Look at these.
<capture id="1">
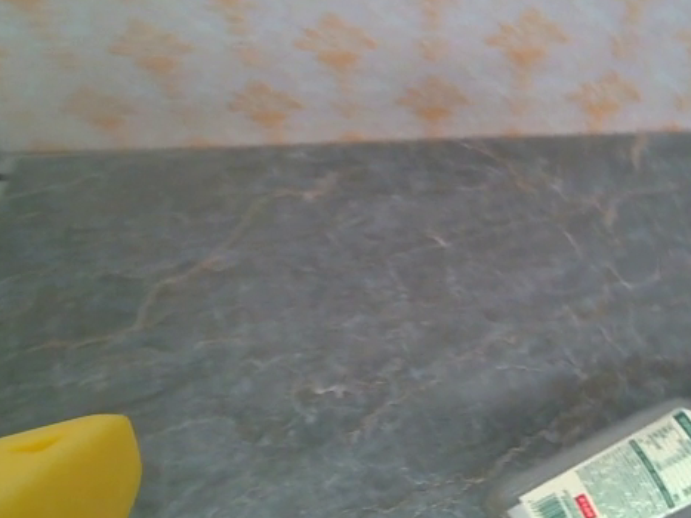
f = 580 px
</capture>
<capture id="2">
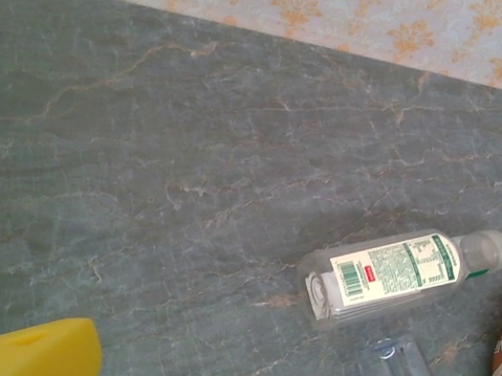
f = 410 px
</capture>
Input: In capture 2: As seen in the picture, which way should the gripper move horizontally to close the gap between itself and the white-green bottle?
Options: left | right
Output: right
